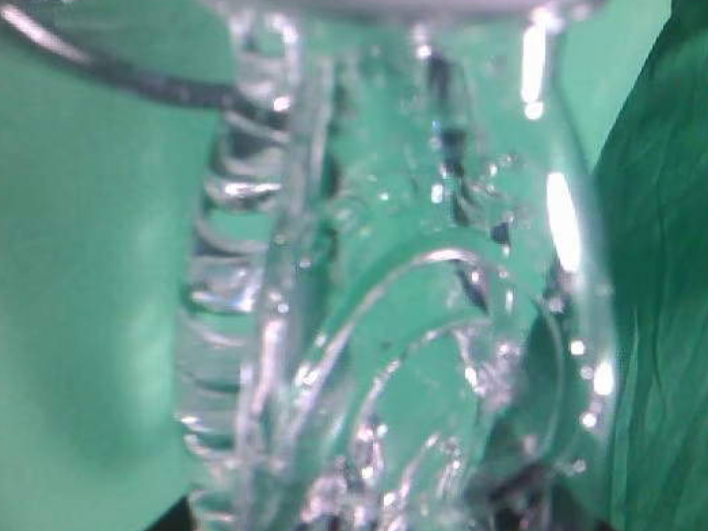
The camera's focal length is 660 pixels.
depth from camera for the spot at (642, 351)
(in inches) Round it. 16
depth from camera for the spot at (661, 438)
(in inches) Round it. 16
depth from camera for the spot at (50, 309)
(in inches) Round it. 6
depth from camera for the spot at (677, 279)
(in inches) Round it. 17
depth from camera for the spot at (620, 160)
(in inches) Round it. 19
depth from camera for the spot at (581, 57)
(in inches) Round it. 15
